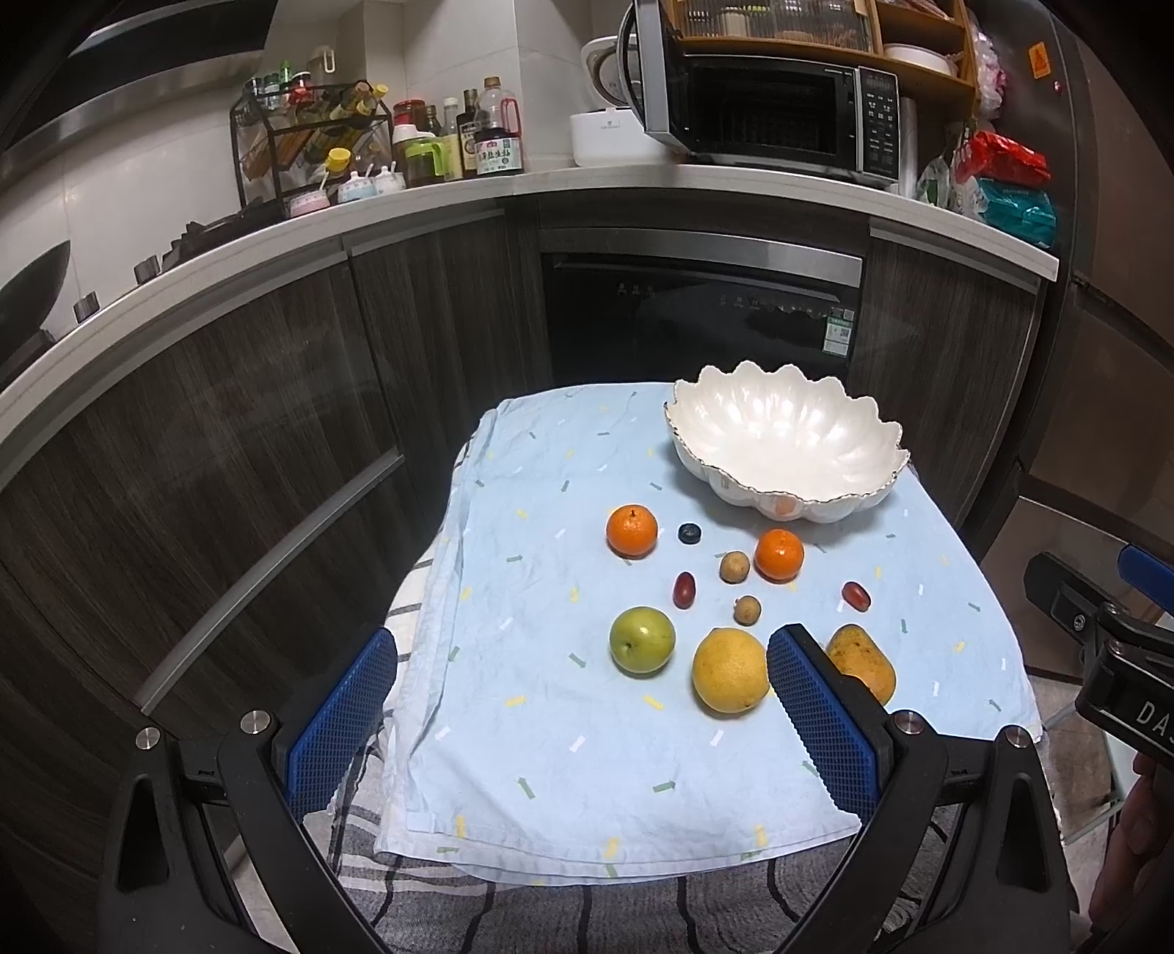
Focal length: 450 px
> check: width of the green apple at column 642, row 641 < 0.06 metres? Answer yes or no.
yes
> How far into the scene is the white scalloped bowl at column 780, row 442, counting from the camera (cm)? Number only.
52.7
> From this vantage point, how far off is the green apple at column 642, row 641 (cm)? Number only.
29.5
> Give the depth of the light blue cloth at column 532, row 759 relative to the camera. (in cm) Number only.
26.6
